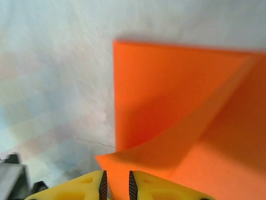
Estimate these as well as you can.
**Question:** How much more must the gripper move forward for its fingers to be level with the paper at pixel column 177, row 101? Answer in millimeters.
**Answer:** 20mm

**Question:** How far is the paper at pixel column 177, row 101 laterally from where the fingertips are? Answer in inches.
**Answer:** right 1.2in

